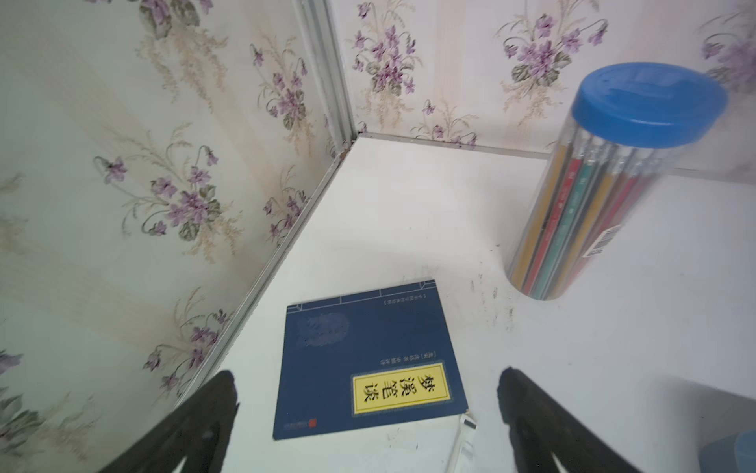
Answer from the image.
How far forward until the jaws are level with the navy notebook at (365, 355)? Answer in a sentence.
The navy notebook at (365, 355) is 13.2cm ahead.
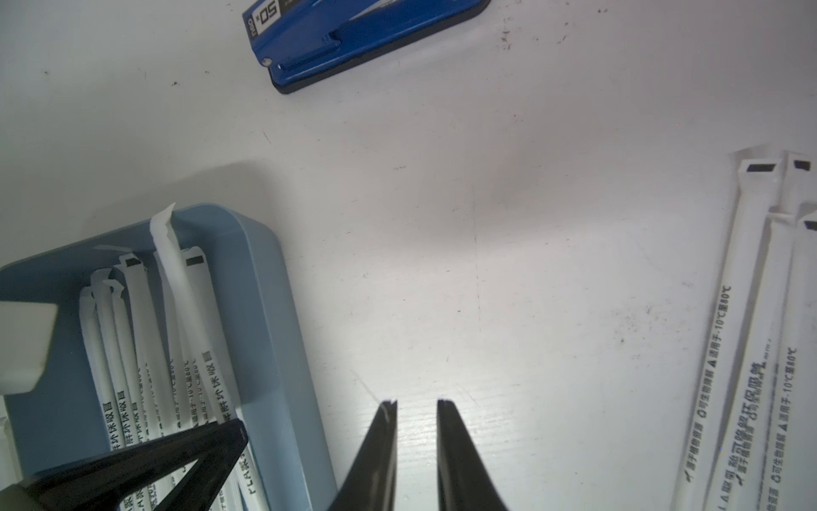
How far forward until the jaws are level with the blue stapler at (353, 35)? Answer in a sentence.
The blue stapler at (353, 35) is 15.6cm ahead.
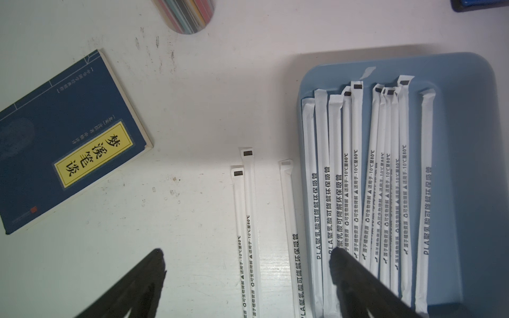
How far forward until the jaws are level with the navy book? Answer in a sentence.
The navy book is 13.0cm ahead.
